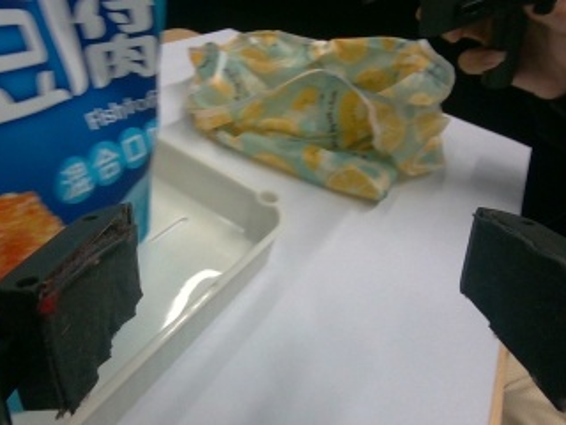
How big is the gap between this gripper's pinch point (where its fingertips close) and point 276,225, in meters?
0.129

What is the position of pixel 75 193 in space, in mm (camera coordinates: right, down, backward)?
(-75, -7, -134)

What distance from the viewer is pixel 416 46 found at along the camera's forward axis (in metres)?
0.451

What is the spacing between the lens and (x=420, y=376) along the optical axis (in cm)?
22.3

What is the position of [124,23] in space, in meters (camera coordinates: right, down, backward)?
(-0.058, -0.069, -0.137)

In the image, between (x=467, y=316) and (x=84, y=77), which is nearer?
(x=84, y=77)

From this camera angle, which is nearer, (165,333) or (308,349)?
(165,333)

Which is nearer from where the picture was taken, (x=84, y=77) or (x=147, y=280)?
(x=84, y=77)

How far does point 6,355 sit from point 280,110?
31.6 centimetres

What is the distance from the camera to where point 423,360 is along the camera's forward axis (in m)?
0.232

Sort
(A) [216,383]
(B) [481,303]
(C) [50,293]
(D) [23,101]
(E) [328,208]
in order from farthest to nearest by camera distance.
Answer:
(E) [328,208] > (A) [216,383] > (D) [23,101] > (B) [481,303] > (C) [50,293]

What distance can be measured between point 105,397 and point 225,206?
154 millimetres

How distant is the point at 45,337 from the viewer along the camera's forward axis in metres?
0.061

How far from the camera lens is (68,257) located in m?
0.068

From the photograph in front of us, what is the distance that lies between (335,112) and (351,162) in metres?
0.048

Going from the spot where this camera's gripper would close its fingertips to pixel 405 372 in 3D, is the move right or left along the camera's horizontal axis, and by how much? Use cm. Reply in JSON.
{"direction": "right", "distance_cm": 6.6}

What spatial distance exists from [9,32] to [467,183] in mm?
408

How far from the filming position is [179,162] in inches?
11.14

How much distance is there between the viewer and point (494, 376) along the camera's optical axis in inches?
9.17

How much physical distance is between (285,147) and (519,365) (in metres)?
0.231

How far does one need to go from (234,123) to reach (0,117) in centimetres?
25.6

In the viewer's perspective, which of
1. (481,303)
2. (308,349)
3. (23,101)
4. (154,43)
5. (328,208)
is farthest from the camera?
(328,208)

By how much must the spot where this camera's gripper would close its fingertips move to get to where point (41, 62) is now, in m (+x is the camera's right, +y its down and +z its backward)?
(-0.080, -0.055, -0.003)

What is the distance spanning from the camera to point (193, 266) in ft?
0.808

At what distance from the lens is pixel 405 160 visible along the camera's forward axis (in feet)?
1.141

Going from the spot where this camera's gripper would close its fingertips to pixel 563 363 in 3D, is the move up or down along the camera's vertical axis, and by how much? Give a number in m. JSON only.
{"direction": "down", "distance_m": 0.020}

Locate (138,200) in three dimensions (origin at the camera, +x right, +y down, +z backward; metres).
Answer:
(-0.067, -0.005, -0.175)
